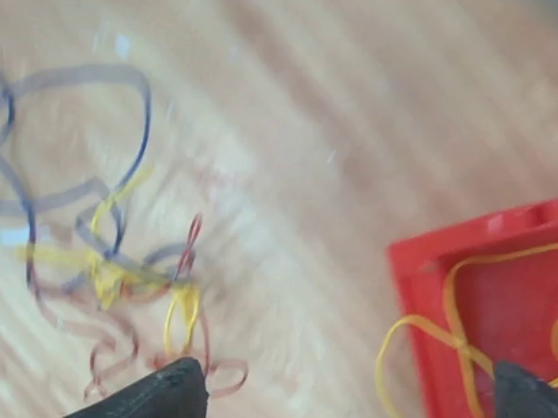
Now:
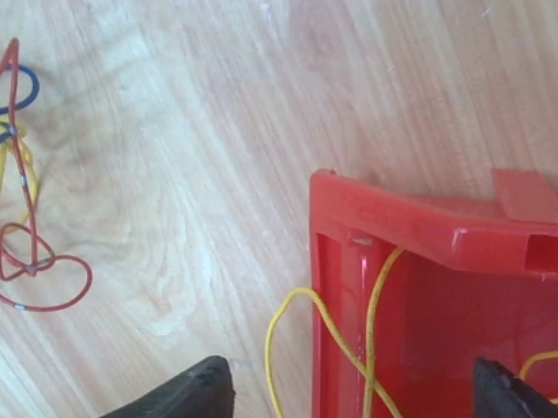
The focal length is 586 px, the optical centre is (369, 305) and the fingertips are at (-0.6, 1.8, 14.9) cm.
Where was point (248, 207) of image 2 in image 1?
[339, 296]
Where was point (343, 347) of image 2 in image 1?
[439, 335]
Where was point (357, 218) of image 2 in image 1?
[422, 250]
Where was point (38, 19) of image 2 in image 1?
[184, 215]
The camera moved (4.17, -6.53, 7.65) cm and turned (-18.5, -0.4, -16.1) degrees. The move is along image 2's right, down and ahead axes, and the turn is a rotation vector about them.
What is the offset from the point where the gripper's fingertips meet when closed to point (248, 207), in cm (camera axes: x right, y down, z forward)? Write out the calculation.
Match in image 1: (339, 296)
Lens distortion: small
Without the rotation = (339, 296) rotated by (18.5, 0.4, 16.1) degrees = (373, 93)
Disparity in x = 373 - 248 = 125 px
Pixels from centre = 373 - 369 = 4 px
Depth = (focal length * move right - pixels from centre * move ahead) / disparity = (586 * 4.17 - 4 * 7.65) / 125 = (2443.62 - 30.6) / 125 = 2413.02 / 125 = 19.3 cm
Right of the camera = (x - centre x) * depth / focal length = (248 - 369) * 19.3 / 586 = -4.0 cm
Down from the camera = (y - centre y) * depth / focal length = (207 - 305) * 19.3 / 586 = -3.2 cm
From the fingertips = (right, down, depth) - fingertips = (-4.0, -3.2, 19.3) - (-0.6, 1.8, 14.9) = (-3.4, -5.0, 4.4) cm
If I closed now, would that point be between the fingertips? no
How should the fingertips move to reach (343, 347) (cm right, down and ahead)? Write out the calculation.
Match in image 1: (439, 335)
Lens distortion: small
Without the rotation = (439, 335) rotated by (18.5, 0.4, 16.1) degrees = (461, 164)
Disparity in y = 164 - 347 = -183 px
Pixels from centre = 164 - 305 = -141 px
Depth = (focal length * move down - pixels from centre * move ahead) / disparity = (586 * (-6.53) - (-141) * 7.65) / (-183) = (-3826.58 - (-1078.65)) / (-183) = -2747.93 / (-183) = 15.0 cm
Right of the camera = (x - centre x) * depth / focal length = (343 - 369) * 15.0 / 586 = -0.7 cm
Down from the camera = (y - centre y) * depth / focal length = (347 - 305) * 15.0 / 586 = 1.1 cm
From the fingertips = (right, down, depth) - fingertips = (-0.7, 1.1, 15.0) - (-0.6, 1.8, 14.9) = (-0.1, -0.7, 0.1) cm
If I closed now, would that point be between the fingertips? maybe
